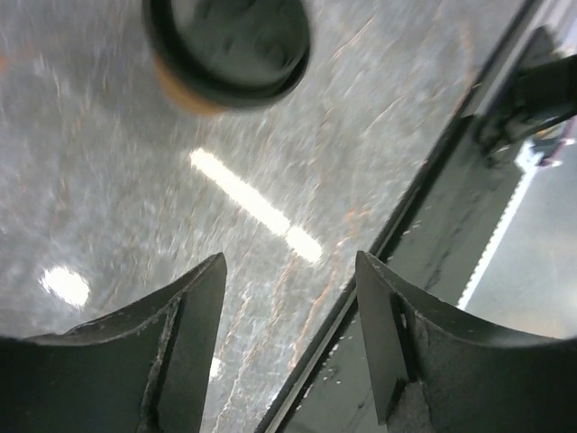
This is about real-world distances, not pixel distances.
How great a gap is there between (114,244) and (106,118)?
85 millimetres

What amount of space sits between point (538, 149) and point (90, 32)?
20.15 inches

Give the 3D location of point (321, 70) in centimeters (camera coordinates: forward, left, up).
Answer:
(30.9, -2.4, 12.9)

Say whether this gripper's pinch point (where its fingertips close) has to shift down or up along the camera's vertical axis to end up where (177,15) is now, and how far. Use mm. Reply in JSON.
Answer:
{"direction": "up", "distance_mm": 107}

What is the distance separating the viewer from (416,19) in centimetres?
35.7

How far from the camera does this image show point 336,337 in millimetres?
328

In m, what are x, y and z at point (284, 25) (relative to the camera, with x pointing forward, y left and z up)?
(0.180, 0.005, 0.098)

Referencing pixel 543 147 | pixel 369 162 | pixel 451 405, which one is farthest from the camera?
pixel 543 147

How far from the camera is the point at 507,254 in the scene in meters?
0.437

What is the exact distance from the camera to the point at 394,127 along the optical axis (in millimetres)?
349

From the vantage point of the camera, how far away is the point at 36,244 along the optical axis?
22.0 cm

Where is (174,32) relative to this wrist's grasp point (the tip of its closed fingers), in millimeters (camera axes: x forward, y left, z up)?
(8, 52, 102)

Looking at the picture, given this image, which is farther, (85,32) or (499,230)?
(499,230)

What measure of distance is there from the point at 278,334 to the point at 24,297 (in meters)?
0.182

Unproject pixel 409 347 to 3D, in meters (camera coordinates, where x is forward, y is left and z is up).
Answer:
(0.079, -0.026, -0.029)

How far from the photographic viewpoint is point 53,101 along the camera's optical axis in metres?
0.221

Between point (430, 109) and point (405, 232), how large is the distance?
0.132m

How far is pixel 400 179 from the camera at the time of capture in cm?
35.5

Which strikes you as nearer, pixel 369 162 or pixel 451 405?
pixel 451 405

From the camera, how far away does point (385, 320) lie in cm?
10.0

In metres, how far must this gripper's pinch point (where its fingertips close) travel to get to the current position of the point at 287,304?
0.162

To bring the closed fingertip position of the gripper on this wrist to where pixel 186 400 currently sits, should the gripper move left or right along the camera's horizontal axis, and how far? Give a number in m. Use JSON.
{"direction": "left", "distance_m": 0.027}

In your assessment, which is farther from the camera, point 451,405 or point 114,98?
point 114,98

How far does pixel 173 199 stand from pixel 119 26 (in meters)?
0.122

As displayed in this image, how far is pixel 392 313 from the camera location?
9.2 cm

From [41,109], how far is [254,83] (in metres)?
0.145

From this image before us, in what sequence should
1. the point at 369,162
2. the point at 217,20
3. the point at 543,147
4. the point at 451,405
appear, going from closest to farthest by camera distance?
1. the point at 451,405
2. the point at 217,20
3. the point at 369,162
4. the point at 543,147
